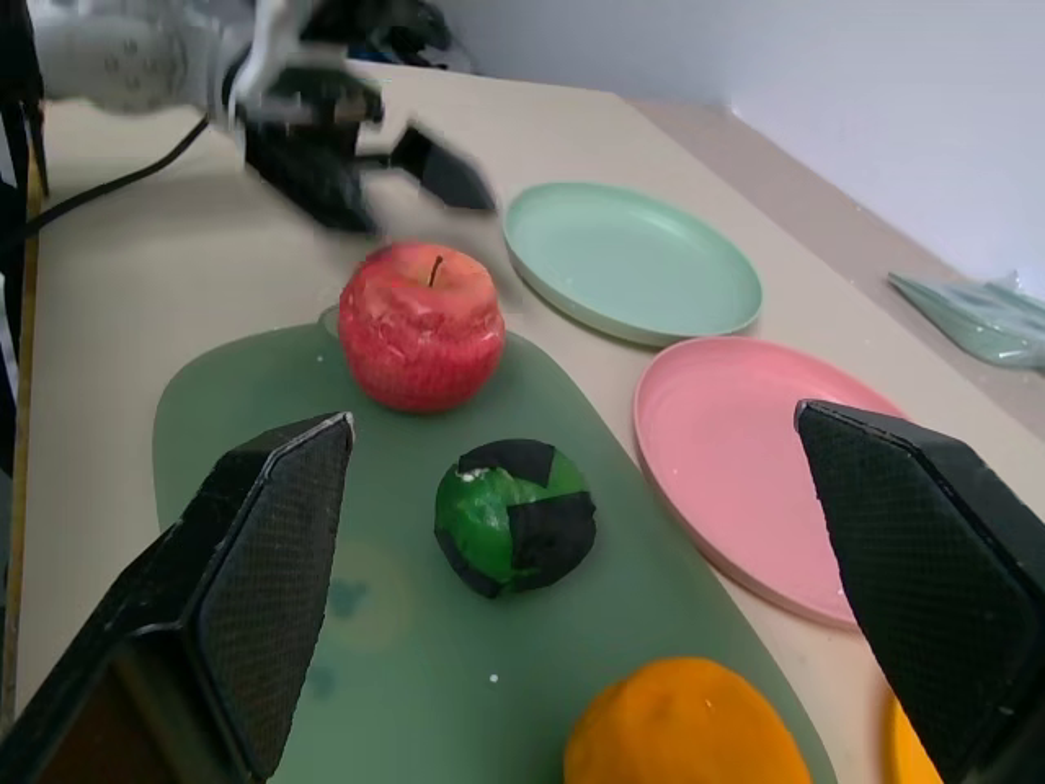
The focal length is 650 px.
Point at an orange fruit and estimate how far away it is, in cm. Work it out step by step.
Location: (686, 726)
Endpoints: (578, 720), (781, 720)
Apparent size = 781 - 578 = 203 px
True size ≈ 6.1 cm
Distance from the camera = focal length · true size / apparent size = 650 · 6.1 / 203 = 19.5 cm
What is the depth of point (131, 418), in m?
0.28
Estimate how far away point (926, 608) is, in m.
0.07
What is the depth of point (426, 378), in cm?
28.2
